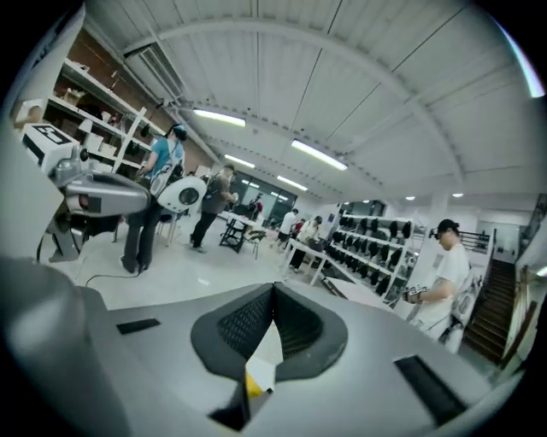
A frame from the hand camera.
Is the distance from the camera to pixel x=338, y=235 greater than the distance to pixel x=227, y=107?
Yep.

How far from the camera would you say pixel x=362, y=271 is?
1.9m.

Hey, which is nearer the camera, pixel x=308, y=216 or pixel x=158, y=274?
Pixel x=158, y=274.

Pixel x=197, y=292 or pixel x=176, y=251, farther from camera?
Pixel x=176, y=251.

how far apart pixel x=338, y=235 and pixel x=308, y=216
2.3m.

